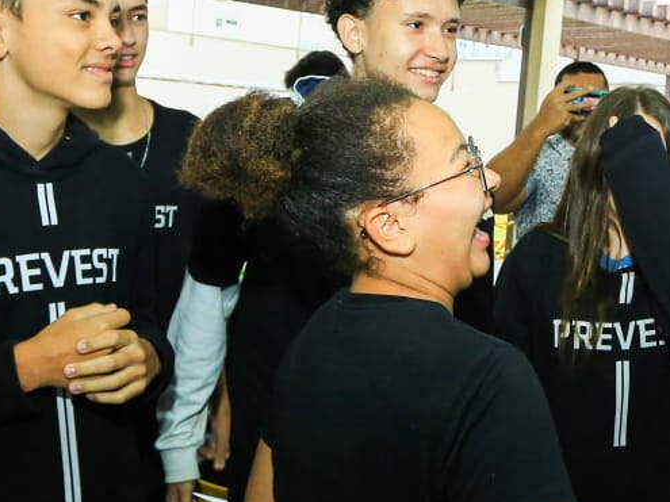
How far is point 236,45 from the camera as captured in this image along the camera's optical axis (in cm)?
1250

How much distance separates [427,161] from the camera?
1.24m

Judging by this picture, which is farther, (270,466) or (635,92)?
(635,92)

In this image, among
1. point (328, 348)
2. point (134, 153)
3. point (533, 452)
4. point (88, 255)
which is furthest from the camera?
point (134, 153)

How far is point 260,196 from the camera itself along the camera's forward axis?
4.49ft

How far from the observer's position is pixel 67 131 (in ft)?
5.60

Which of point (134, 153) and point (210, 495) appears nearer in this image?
point (210, 495)

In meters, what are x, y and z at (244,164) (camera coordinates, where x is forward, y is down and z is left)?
(1.37, -0.12, 0.13)

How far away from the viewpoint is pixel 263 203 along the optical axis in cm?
138

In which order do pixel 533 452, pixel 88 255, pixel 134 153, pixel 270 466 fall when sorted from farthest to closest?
1. pixel 134 153
2. pixel 88 255
3. pixel 270 466
4. pixel 533 452

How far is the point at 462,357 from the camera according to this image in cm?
104

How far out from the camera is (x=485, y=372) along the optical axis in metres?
1.02

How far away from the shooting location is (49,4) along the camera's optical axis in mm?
1640

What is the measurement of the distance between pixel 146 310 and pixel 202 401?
359 mm

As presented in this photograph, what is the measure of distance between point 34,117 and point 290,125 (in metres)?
0.53

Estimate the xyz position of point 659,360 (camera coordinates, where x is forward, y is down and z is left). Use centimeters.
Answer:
(191, 23, -68)

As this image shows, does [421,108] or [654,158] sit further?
[654,158]

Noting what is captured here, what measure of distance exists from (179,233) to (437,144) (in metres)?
0.97

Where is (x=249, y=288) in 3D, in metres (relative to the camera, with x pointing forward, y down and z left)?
(1.96, 0.08, 0.17)

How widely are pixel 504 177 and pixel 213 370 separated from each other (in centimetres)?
107

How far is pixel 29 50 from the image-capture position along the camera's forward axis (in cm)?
164

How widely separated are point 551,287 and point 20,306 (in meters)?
1.06

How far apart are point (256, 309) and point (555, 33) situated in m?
6.59
